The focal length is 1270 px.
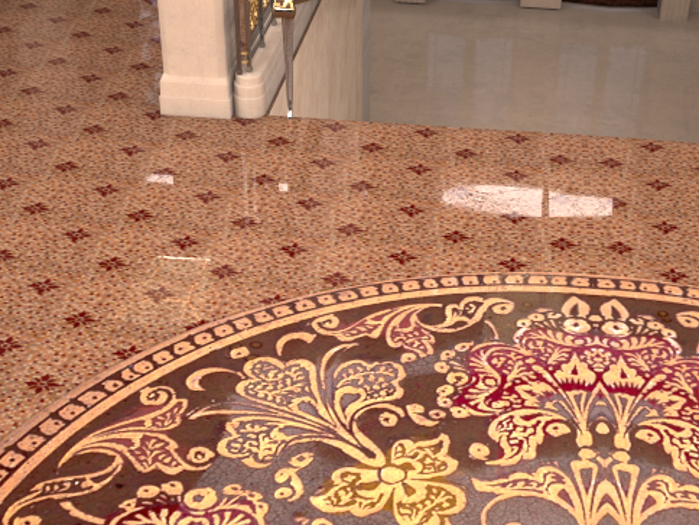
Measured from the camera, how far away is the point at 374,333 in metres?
5.97

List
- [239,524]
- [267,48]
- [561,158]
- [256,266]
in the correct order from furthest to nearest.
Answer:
[267,48] → [561,158] → [256,266] → [239,524]

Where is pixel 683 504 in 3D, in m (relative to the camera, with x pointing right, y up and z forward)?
(1.31, -0.94, 4.87)

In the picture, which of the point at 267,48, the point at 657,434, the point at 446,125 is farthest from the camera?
the point at 446,125

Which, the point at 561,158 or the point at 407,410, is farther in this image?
the point at 561,158

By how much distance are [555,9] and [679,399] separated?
15031 mm

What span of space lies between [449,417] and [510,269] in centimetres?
134

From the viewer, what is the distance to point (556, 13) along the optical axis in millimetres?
19591

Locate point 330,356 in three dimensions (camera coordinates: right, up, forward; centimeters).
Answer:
(-9, -43, 580)

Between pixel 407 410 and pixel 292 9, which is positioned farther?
pixel 292 9

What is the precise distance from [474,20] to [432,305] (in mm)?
13638

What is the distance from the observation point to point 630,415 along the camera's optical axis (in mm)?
5393

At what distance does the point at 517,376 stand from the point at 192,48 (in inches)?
134

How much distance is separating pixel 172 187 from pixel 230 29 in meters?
1.34

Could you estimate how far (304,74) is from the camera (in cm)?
957

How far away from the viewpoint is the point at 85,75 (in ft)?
28.8

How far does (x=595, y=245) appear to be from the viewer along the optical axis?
22.1ft

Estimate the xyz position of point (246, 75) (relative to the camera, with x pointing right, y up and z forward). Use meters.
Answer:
(-0.63, 1.14, 8.11)

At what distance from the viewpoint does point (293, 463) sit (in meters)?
5.10

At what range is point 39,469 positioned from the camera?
5075 millimetres

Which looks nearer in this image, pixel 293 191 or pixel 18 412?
pixel 18 412

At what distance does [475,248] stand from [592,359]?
1.15 meters

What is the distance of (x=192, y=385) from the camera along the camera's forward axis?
5.59m
